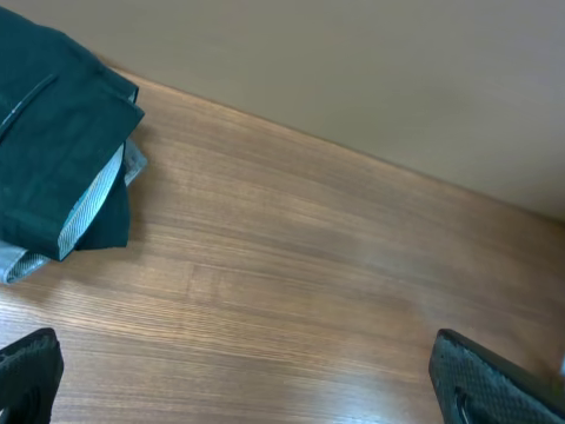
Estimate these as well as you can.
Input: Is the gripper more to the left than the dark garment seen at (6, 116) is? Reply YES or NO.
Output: NO.
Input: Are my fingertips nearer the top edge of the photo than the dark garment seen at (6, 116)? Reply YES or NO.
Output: NO.
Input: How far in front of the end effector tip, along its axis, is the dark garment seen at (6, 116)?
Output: The forward offset of the dark garment seen at (6, 116) from the gripper's fingertips along the gripper's pointing direction is 29 centimetres.
